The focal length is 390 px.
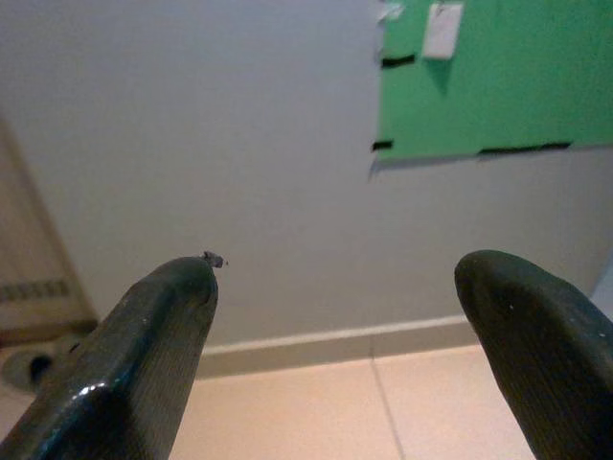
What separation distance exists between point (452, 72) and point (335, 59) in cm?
20.9

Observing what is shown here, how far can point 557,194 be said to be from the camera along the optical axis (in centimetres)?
85.2

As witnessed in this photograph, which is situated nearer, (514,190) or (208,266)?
(208,266)

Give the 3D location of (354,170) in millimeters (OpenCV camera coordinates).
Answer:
(89, -115, 760)

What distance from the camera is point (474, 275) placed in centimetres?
9.2

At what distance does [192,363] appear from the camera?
0.083 m

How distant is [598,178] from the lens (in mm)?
846

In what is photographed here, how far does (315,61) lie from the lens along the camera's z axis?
2.122 ft

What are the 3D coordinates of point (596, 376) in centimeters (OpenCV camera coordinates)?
(4.2, 2.2, 5.7)

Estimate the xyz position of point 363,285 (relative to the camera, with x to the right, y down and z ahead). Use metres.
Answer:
(0.127, 0.129, 0.907)

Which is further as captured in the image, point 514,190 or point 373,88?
point 514,190

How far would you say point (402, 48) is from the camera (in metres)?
0.648

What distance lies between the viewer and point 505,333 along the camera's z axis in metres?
0.079

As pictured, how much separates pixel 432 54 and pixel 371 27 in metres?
0.114

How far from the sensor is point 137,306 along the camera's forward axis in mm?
73

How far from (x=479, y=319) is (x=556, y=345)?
0.025 metres

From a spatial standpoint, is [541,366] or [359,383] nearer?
[541,366]

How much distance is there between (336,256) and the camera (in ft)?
2.808

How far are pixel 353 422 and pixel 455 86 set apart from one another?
0.730 m

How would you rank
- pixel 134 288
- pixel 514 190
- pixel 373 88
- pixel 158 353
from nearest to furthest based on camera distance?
pixel 158 353 → pixel 134 288 → pixel 373 88 → pixel 514 190

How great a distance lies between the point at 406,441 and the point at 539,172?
643mm

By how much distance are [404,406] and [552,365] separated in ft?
3.094

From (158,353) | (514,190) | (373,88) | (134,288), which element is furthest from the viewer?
(514,190)
